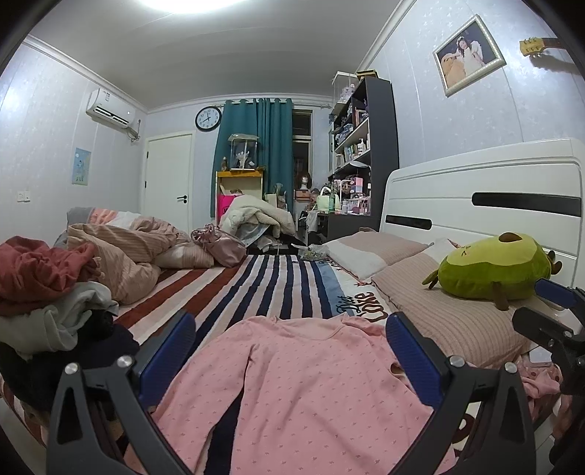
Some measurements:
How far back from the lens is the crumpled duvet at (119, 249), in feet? 2.0 feet
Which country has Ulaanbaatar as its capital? Mongolia
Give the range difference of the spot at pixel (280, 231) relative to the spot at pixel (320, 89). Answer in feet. -2.3 feet
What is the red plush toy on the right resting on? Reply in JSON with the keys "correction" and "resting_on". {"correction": "The plush toy is green, not red.", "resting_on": "a striped pillow or cushion"}
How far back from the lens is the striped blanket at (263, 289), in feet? 2.9 feet
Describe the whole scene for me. This is a bedroom with pale walls, where a pink long-sleeved garment is spread out on a bed in front of the gripper. Piles of clothes and bedding lie along the left, and pillows are on the right. At the back are a door, some curtains and a tall shelf unit filled with assorted items.
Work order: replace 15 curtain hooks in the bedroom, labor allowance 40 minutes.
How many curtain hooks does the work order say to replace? The work order says to replace 15 curtain hooks.
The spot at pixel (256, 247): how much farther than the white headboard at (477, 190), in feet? 4.4 feet
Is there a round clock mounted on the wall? Yes, a round clock with a dark rim hangs on the far wall.
